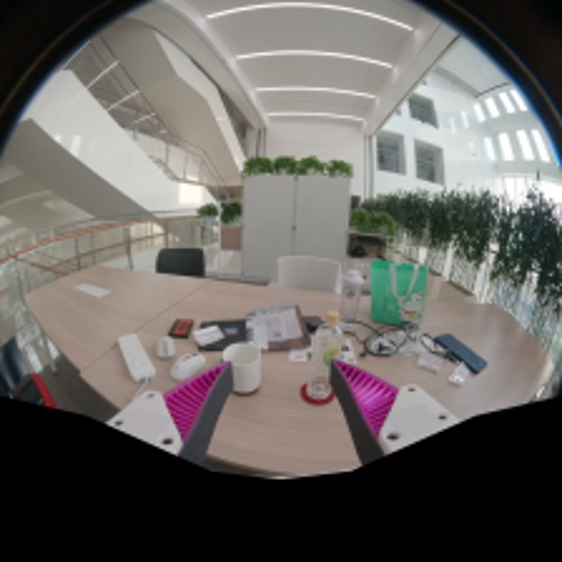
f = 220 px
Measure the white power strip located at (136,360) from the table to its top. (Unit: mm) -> 35 millimetres
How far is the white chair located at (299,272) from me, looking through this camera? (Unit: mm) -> 1291 millimetres
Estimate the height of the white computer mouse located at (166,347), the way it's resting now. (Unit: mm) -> 40 millimetres
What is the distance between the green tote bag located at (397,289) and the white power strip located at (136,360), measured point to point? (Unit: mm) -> 948 millimetres
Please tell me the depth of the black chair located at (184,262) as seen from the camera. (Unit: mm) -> 1698 millimetres
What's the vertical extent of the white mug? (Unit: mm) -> 104 millimetres
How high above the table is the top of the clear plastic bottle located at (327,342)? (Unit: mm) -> 213 millimetres
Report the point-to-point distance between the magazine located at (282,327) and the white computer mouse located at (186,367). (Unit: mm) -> 365 millimetres
